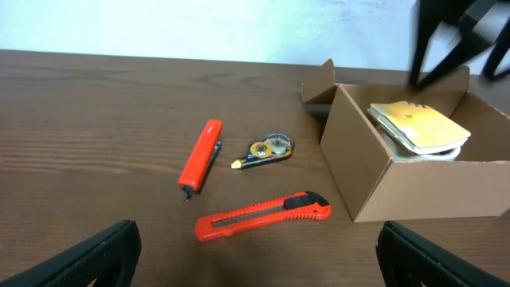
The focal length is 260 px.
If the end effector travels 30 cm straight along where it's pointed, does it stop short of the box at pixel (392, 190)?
No.

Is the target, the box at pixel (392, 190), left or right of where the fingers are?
right

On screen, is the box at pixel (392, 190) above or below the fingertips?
Above.

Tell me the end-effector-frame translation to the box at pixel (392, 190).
Right: 13.3 cm, down: 8.0 cm, forward: 13.6 cm.

